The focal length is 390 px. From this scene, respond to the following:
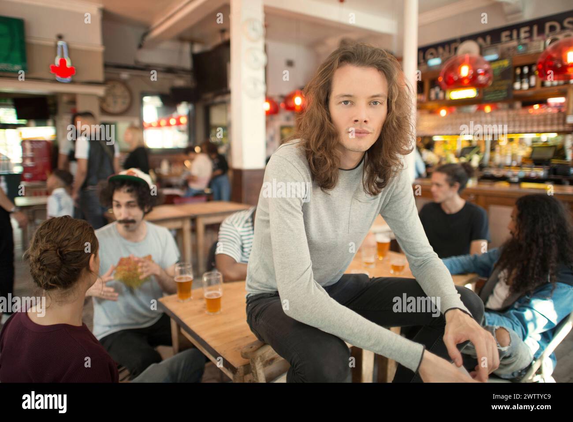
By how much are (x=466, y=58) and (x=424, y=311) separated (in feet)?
12.1

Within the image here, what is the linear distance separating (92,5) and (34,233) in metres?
6.22

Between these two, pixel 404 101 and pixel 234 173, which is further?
pixel 234 173

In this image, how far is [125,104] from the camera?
26.0 ft

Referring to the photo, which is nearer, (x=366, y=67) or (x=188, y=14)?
(x=366, y=67)

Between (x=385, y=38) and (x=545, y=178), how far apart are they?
12.6 ft

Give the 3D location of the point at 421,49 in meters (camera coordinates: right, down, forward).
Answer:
(2.33, -2.79, 6.80)

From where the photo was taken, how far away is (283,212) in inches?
39.6

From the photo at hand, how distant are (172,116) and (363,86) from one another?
8.20 metres

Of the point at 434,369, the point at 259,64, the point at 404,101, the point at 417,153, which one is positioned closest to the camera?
the point at 434,369

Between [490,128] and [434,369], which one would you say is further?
[490,128]

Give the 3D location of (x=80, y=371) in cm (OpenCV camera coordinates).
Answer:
(-52, 40, 100)

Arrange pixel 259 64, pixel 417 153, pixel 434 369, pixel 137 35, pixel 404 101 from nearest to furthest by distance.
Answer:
pixel 434 369 → pixel 404 101 → pixel 259 64 → pixel 417 153 → pixel 137 35

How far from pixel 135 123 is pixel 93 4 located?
2.49 m

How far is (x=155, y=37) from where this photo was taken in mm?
7199

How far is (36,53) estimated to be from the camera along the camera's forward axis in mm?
5395

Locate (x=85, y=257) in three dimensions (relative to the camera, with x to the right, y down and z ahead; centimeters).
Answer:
(-55, 13, 108)

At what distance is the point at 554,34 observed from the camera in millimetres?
5109

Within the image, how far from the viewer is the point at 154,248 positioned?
1.98m

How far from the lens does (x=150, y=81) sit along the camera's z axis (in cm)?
823

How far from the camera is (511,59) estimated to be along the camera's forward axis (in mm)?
5633

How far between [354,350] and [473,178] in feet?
13.7

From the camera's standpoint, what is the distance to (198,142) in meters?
9.05
